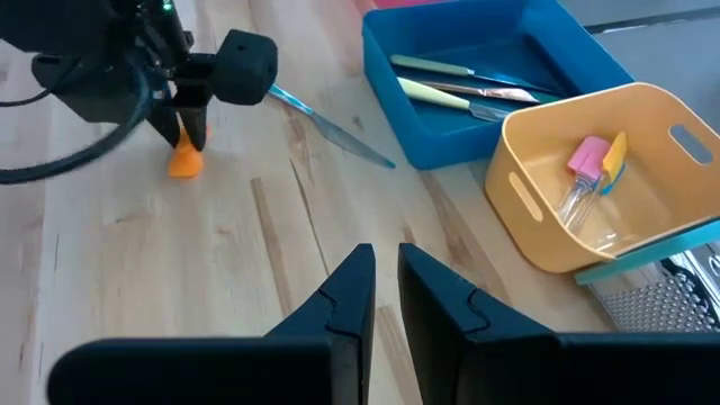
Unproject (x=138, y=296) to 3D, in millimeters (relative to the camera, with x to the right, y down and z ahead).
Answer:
(-175, 77, 290)

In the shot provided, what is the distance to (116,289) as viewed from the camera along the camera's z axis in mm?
291

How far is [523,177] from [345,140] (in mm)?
181

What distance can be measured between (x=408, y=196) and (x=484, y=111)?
0.150 metres

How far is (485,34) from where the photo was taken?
0.479 metres

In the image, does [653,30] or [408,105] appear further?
[653,30]

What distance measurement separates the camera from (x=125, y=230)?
317mm

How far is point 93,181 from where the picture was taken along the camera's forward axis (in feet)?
1.110

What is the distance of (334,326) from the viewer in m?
0.061

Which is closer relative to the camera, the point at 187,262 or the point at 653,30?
the point at 187,262

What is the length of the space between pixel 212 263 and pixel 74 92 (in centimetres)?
15.7

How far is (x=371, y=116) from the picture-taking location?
0.412 meters

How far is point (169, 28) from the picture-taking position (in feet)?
0.882

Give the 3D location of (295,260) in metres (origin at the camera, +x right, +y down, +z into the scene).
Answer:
(-0.055, 0.052, 0.318)

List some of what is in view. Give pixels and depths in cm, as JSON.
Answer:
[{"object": "blue handle", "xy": [295, 102], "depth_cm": 40.5}, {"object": "spatula", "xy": [187, 161], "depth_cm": 35.2}, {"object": "teal tray", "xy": [450, 135], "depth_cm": 32.1}]

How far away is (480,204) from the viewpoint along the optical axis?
36.4 cm

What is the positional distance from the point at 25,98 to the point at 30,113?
23 mm

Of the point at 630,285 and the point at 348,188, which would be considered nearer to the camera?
the point at 630,285
